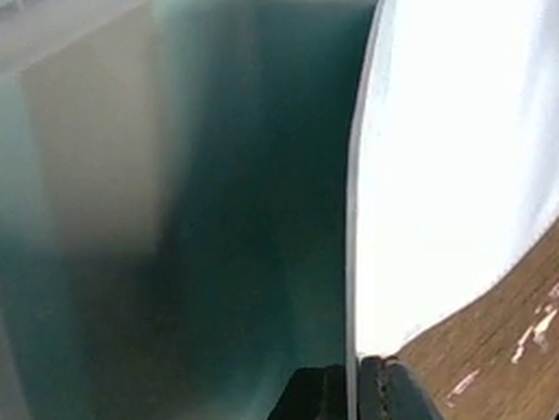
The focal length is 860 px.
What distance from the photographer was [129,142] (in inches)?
3.29

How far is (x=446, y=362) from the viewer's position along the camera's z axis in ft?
0.636

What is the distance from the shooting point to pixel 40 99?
0.245 ft

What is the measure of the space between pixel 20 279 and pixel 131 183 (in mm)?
13

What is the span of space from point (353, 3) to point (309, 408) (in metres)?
0.046

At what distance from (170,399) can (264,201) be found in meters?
0.026

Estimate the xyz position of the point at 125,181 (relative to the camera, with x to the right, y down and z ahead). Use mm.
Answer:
(-15, -3, 85)

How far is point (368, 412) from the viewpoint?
0.269 ft

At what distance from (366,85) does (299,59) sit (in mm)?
14

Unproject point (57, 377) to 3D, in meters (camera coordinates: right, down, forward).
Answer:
(-0.022, 0.017, 0.090)

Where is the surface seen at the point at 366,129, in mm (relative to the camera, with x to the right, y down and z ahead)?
(12, -11, 115)

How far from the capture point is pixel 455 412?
0.699ft

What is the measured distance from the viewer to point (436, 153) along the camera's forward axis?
133 millimetres

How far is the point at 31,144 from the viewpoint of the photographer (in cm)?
7.6

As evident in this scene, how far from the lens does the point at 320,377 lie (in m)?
0.089

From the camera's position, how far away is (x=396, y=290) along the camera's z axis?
0.148 metres

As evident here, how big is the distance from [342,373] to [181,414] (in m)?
0.027
